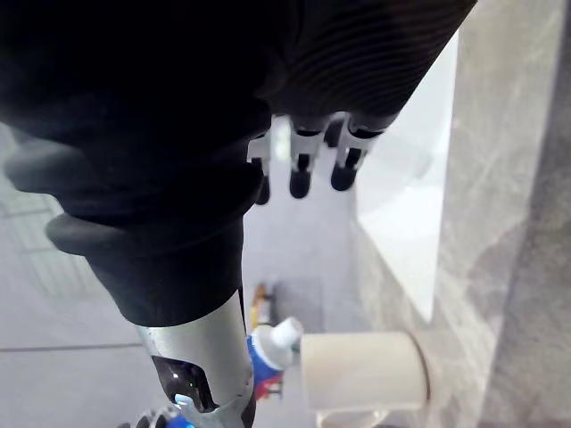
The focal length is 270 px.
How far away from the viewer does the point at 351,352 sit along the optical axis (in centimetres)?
31.0

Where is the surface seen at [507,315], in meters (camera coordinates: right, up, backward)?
(0.138, -0.054, -0.159)

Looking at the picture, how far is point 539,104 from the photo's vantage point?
0.117 meters

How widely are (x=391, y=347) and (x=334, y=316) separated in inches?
18.72

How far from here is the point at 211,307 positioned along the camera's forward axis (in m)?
0.080

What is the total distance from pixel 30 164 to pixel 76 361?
38.38 inches

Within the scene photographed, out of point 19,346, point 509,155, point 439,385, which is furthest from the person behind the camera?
point 19,346

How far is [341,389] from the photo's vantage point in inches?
11.46

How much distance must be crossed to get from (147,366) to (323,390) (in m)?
0.645

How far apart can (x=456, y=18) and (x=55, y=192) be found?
9.1 centimetres

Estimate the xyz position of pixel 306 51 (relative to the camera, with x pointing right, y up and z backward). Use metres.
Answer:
(0.006, 0.039, -0.060)

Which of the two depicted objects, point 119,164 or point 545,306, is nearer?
point 119,164

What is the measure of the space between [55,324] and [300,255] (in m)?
0.711

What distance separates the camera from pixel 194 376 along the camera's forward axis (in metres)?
0.087

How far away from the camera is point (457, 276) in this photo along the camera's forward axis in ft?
0.652

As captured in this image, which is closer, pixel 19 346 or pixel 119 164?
pixel 119 164

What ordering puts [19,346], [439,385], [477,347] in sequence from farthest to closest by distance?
[19,346] → [439,385] → [477,347]

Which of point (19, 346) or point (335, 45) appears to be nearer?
point (335, 45)

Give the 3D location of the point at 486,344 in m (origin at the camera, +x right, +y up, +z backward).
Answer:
(0.139, -0.080, -0.177)

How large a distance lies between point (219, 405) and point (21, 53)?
0.111 meters

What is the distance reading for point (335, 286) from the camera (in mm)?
729

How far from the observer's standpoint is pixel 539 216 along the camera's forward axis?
13.6cm

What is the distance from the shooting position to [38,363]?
76.5 cm
